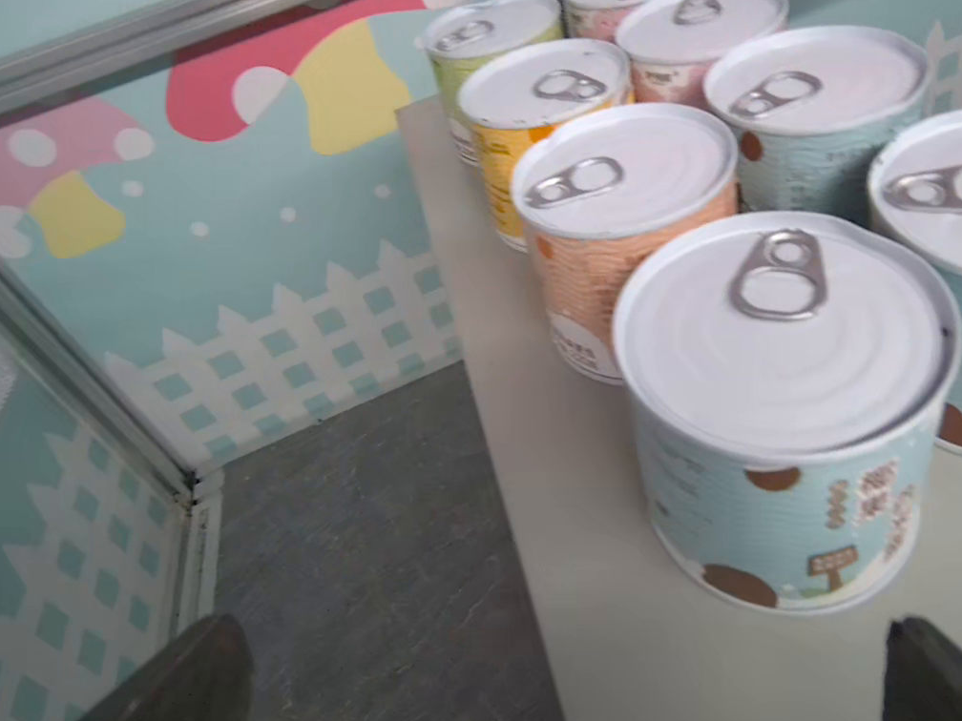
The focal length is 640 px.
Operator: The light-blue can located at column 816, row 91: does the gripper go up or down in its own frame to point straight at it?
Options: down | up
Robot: up
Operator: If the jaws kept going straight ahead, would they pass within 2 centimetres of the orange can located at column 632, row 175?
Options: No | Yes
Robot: No
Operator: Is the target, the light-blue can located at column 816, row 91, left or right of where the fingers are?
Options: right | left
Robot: right
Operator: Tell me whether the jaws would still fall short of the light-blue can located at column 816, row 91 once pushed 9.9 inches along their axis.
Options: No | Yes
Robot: No
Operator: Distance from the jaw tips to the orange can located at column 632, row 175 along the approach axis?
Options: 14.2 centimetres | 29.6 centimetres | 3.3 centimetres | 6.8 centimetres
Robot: 14.2 centimetres
